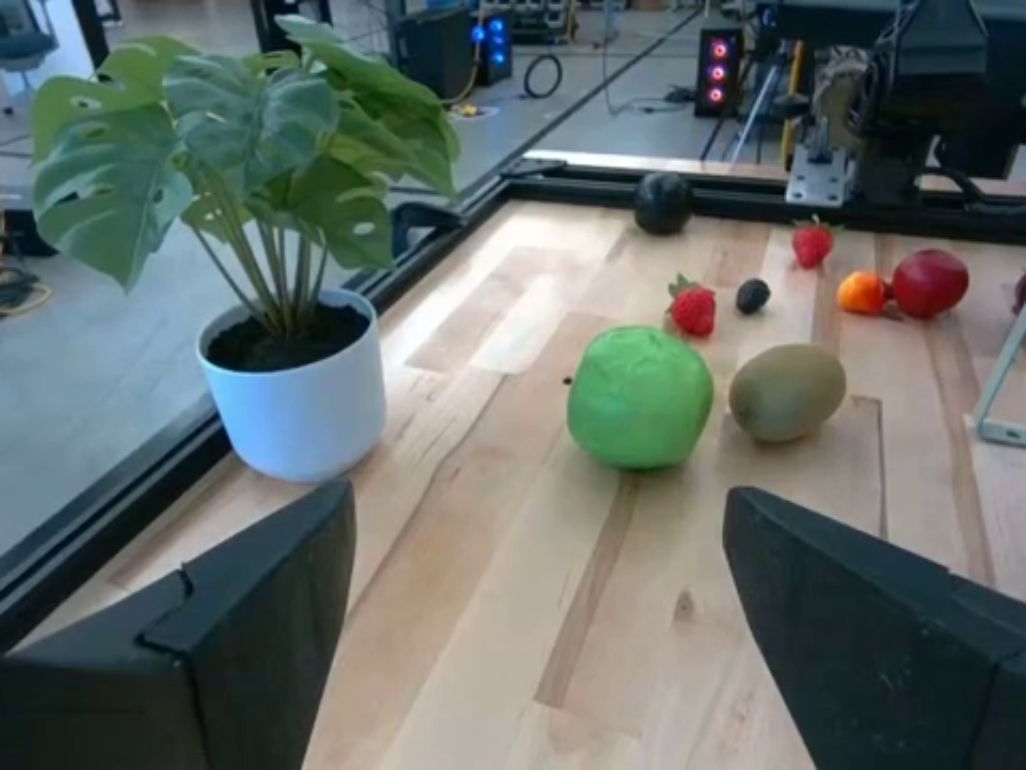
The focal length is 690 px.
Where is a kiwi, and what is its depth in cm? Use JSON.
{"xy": [787, 388], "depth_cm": 37.7}
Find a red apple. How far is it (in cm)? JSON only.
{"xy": [930, 279], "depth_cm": 48.5}
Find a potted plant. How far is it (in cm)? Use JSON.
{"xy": [255, 146], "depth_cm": 26.8}
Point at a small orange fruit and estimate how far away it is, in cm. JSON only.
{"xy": [864, 287], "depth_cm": 50.7}
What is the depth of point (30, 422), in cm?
197.9
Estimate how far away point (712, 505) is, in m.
0.364
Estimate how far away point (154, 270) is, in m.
2.810
